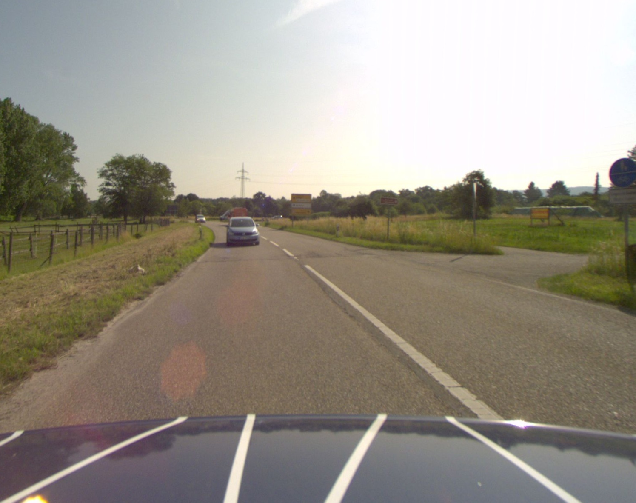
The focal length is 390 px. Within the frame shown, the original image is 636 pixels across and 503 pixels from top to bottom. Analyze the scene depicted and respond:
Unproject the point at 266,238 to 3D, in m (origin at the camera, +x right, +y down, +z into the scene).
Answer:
(-3.54, -0.82, 25.29)

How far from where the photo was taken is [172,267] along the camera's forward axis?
37.9 ft

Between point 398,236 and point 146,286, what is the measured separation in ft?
43.7

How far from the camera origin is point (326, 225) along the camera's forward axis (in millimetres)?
32659

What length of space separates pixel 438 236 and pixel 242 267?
8.73 meters

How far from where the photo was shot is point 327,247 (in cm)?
1901

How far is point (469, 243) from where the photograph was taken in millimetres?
15897

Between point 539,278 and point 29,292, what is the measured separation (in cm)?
1254

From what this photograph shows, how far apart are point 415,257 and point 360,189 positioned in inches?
1709

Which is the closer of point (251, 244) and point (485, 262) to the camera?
point (485, 262)

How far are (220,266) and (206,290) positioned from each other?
14.4ft

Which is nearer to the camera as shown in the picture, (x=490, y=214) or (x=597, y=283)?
(x=597, y=283)

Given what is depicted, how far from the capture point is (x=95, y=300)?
284 inches

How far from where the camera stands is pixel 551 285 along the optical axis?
30.7 feet

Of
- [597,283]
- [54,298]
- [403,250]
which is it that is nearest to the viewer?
[54,298]

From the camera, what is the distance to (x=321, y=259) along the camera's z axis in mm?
14225

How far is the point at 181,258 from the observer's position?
43.9 ft

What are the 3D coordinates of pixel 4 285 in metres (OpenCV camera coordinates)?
(-9.37, 1.08, 10.30)

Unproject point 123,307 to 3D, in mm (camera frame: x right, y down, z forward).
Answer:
(-3501, 1018, 6562)

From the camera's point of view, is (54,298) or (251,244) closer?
(54,298)

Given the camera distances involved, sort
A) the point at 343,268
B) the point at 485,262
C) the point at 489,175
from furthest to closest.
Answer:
the point at 489,175 > the point at 485,262 > the point at 343,268

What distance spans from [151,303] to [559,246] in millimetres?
15354

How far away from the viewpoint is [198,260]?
14506 mm
